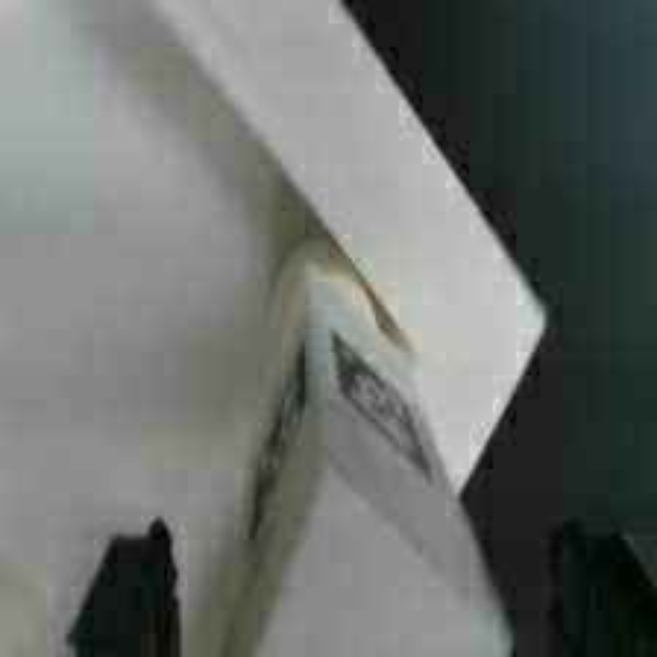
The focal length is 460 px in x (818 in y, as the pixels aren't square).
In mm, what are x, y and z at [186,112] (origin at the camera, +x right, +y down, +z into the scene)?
(-44, -36, 140)

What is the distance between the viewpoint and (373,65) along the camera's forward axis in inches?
4.59

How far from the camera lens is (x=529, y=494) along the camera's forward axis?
17.9 cm

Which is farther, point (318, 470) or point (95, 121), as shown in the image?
point (95, 121)

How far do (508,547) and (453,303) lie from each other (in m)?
0.082

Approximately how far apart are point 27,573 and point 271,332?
0.101 meters

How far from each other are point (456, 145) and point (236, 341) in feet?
0.266

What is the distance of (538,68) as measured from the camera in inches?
5.90

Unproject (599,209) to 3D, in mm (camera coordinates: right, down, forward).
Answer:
(92, -22, 161)

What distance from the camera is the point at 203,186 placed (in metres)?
0.144

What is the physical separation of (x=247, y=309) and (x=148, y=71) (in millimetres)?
50

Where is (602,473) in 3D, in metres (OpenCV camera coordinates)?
(0.105, 0.033, 0.181)

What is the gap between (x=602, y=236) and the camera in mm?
162

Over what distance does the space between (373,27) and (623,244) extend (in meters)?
0.099

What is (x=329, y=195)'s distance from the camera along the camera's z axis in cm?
12.1

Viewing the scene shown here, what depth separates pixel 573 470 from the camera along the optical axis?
0.589 ft

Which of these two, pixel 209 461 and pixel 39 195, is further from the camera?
pixel 209 461

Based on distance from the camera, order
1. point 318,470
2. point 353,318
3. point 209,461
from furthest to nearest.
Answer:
point 209,461 → point 353,318 → point 318,470

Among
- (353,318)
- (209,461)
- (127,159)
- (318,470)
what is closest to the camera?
(318,470)

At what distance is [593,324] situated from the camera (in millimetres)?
169

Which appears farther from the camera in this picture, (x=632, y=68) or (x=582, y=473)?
(x=582, y=473)

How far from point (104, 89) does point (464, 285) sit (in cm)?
10.9

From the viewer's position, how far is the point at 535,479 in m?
0.179
